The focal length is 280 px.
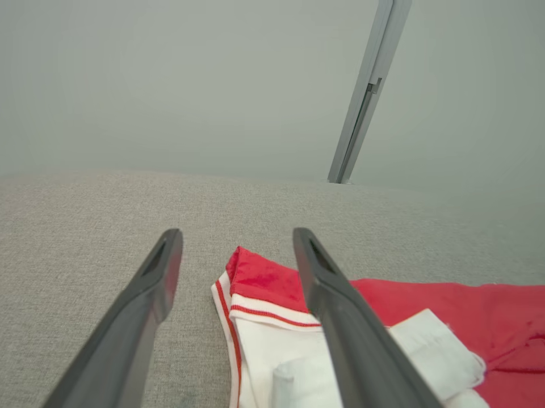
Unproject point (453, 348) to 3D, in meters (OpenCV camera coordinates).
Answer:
(0.102, 0.082, 0.160)

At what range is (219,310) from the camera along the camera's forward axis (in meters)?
0.203

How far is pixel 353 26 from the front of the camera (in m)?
0.629

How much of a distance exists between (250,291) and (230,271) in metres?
0.029

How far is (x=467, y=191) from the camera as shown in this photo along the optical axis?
2.932 feet

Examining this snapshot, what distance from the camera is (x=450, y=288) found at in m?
0.252

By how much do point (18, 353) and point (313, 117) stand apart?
700 millimetres

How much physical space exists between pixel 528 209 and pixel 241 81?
61.0 centimetres

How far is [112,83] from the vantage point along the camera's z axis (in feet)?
2.003

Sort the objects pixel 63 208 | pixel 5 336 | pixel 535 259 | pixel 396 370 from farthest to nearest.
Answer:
pixel 535 259 → pixel 63 208 → pixel 5 336 → pixel 396 370

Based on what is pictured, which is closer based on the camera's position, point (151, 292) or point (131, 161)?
point (151, 292)

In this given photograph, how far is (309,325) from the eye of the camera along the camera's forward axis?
0.618 feet

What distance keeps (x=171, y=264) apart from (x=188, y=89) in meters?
0.651

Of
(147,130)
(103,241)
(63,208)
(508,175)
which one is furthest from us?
(508,175)

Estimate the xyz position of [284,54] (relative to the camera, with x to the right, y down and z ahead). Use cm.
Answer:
(2.7, -33.7, 63.6)

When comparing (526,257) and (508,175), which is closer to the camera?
(526,257)

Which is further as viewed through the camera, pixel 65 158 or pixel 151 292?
pixel 65 158

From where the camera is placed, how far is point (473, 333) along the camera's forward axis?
212 millimetres

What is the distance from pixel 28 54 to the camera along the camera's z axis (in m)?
0.554

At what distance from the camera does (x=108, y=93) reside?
620 mm

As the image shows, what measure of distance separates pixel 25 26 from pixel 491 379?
2.951 ft

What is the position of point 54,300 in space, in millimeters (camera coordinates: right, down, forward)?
(-166, 74, 191)

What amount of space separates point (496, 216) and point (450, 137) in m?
0.434
